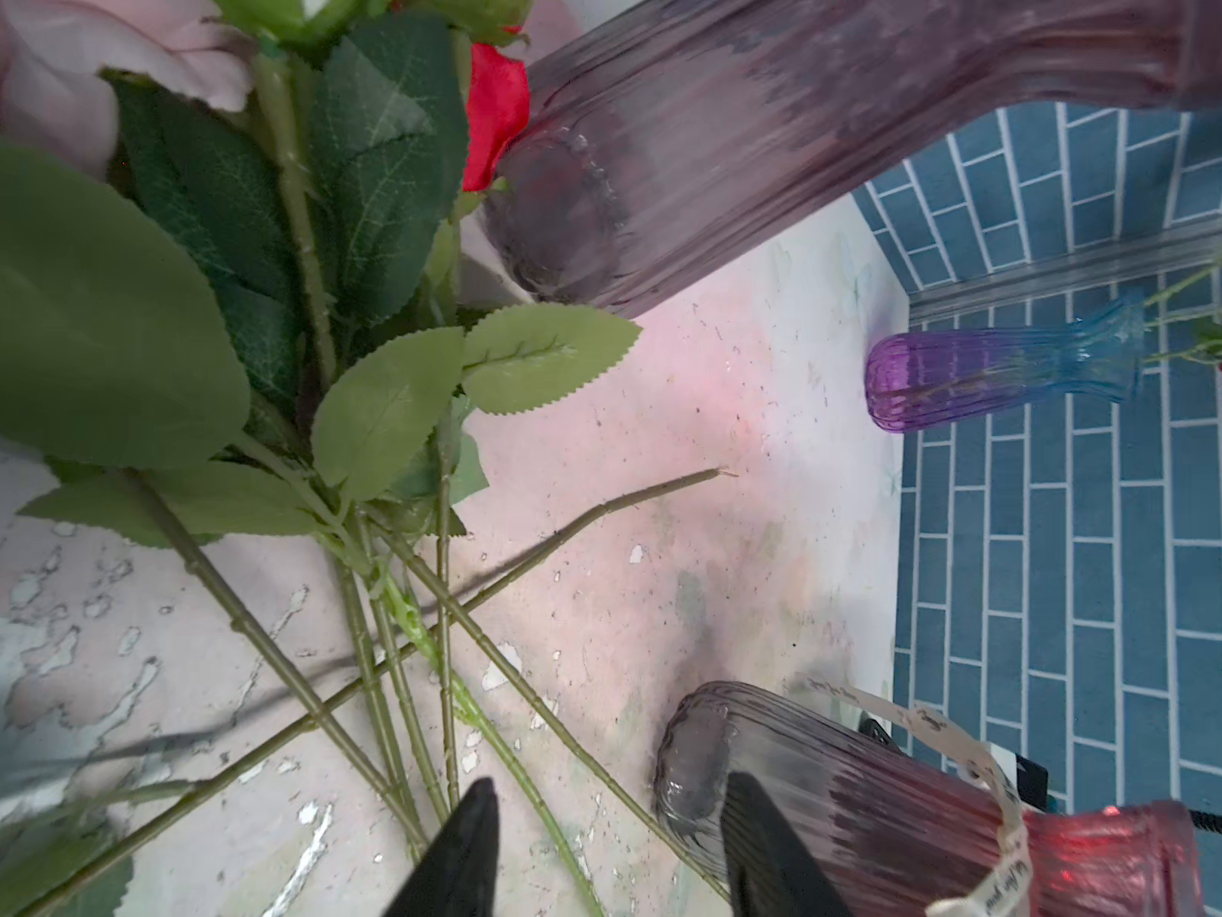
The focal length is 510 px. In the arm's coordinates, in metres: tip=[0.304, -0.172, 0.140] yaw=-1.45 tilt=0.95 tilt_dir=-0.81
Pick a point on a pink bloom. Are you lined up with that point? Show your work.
Pink bloom: at (11, 71)
Going straight down, the gripper lands at: (326, 671)
Error right in the image ≈ -0.075 m
Error up in the image ≈ 0.128 m
Image right, in the arm's axes = (cos(yaw), sin(yaw)) = (cos(-1.45), sin(-1.45)) = (0.121, -0.993)
Image up, in the arm's axes = (-sin(yaw), cos(yaw)) = (0.993, 0.121)
Move = error right × image right + error up × image up = -0.075 × (0.121, -0.993) + 0.128 × (0.993, 0.121) = (0.118, 0.090) m
Goal = tip + move = (0.304, -0.172) + (0.118, 0.090) = (0.422, -0.082) m
Length of the move = √(0.118² + 0.090²) = 0.148 m
Lined up (within 0.02 m)? 0.148 ≥ 0.02, so no
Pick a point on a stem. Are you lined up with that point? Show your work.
Stem: at (270, 65)
Going straight down, the gripper lands at: (326, 671)
Error right in the image ≈ -0.036 m
Error up in the image ≈ 0.147 m
Image right, in the arm's axes = (cos(yaw), sin(yaw)) = (cos(-1.45), sin(-1.45)) = (0.121, -0.993)
Image up, in the arm's axes = (-sin(yaw), cos(yaw)) = (0.993, 0.121)
Move = error right × image right + error up × image up = -0.036 × (0.121, -0.993) + 0.147 × (0.993, 0.121) = (0.142, 0.054) m
Goal = tip + move = (0.304, -0.172) + (0.142, 0.054) = (0.446, -0.118) m
Length of the move = √(0.142² + 0.054²) = 0.152 m
Lined up (within 0.02 m)? 0.152 ≥ 0.02, so no
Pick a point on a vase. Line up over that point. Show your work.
Vase: at (897, 826)
Going straight down, the gripper lands at: (326, 671)
Error right in the image ≈ 0.190 m
Error up in the image ≈ -0.079 m
Image right, in the arm's axes = (cos(yaw), sin(yaw)) = (cos(-1.45), sin(-1.45)) = (0.121, -0.993)
Image up, in the arm's axes = (-sin(yaw), cos(yaw)) = (0.993, 0.121)
Move = error right × image right + error up × image up = 0.190 × (0.121, -0.993) + (-0.079) × (0.993, 0.121) = (-0.055, -0.198) m
Goal = tip + move = (0.304, -0.172) + (-0.055, -0.198) = (0.249, -0.370) m
Length of the move = √((-0.055)² + (-0.198)²) = 0.205 m
Already lined up (within 0.02 m)? 0.205 ≥ 0.02, so no
